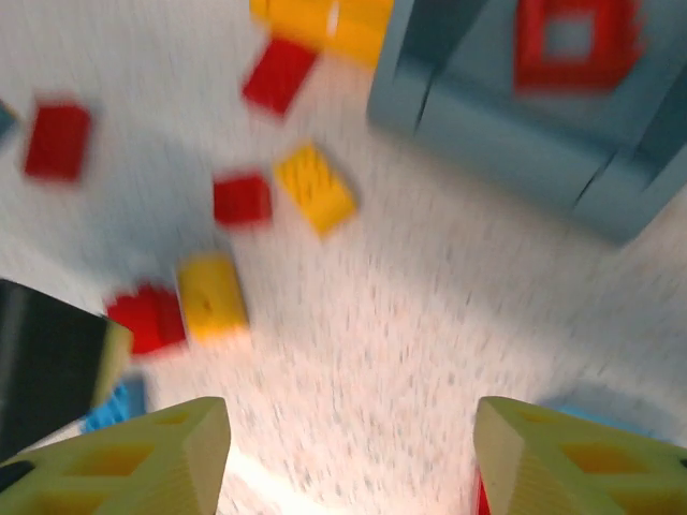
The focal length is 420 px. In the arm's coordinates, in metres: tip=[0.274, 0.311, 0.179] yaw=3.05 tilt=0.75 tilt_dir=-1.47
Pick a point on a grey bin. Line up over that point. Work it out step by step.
Grey bin: at (514, 117)
Going straight down, the gripper lands at: (398, 393)
Offset right in the image ~ 0.068 m
Offset up in the image ~ 0.133 m
Image right, in the arm's axes = (cos(yaw), sin(yaw)) = (cos(3.05), sin(3.05)) = (-0.996, 0.091)
Image up, in the arm's axes = (-sin(yaw), cos(yaw)) = (-0.091, -0.996)
Move = offset right * image right + offset up * image up = 0.068 * (-0.996, 0.091) + 0.133 * (-0.091, -0.996) = (-0.080, -0.126) m
New position = tip + move = (0.274, 0.311) + (-0.080, -0.126) = (0.194, 0.185) m
Length of the move = sqrt((-0.080)**2 + (-0.126)**2) = 0.149 m
Already lined up (within 0.02 m)? 0.149 >= 0.02, so no
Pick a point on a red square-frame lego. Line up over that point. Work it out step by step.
Red square-frame lego: at (574, 43)
Going straight down, the gripper lands at: (398, 393)
Offset right in the image ~ 0.124 m
Offset up in the image ~ 0.215 m
Image right, in the arm's axes = (cos(yaw), sin(yaw)) = (cos(3.05), sin(3.05)) = (-0.996, 0.091)
Image up, in the arm's axes = (-sin(yaw), cos(yaw)) = (-0.091, -0.996)
Move = offset right * image right + offset up * image up = 0.124 * (-0.996, 0.091) + 0.215 * (-0.091, -0.996) = (-0.143, -0.203) m
New position = tip + move = (0.274, 0.311) + (-0.143, -0.203) = (0.131, 0.108) m
Length of the move = sqrt((-0.143)**2 + (-0.203)**2) = 0.248 m
Already lined up (within 0.02 m)? 0.248 >= 0.02, so no
